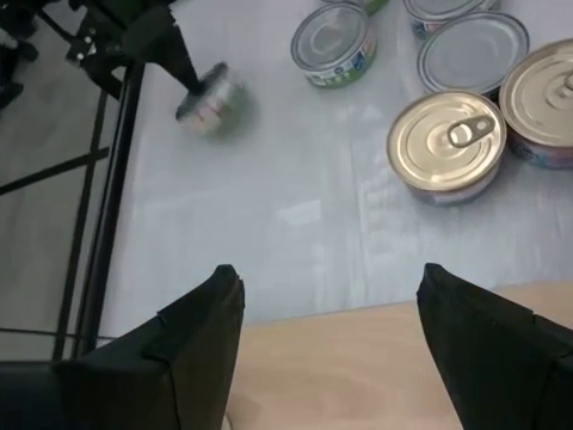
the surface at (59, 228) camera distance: 2123 millimeters
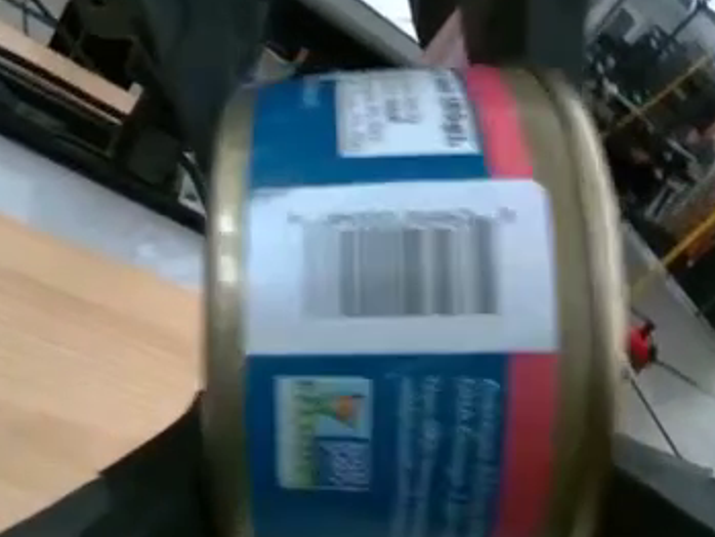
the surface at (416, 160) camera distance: 79 millimeters
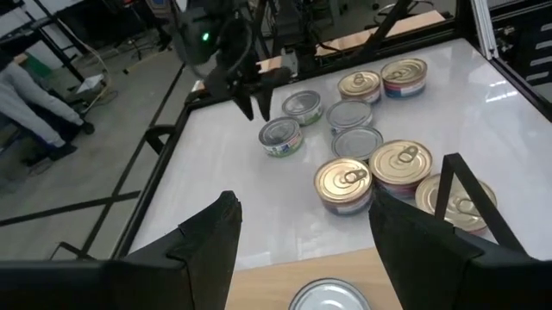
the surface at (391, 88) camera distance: 563 millimeters
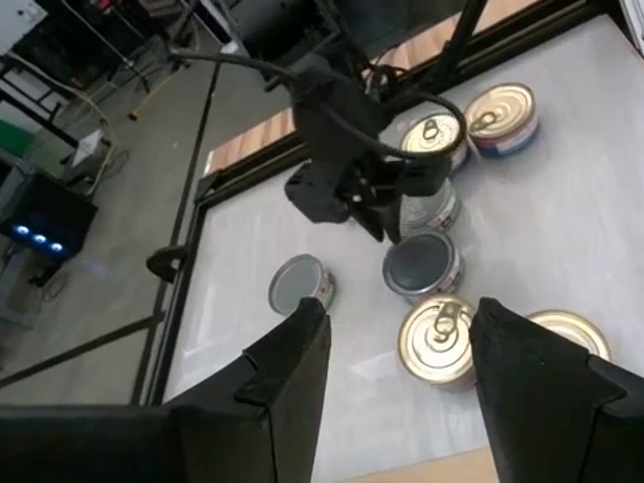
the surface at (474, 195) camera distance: 519 millimeters
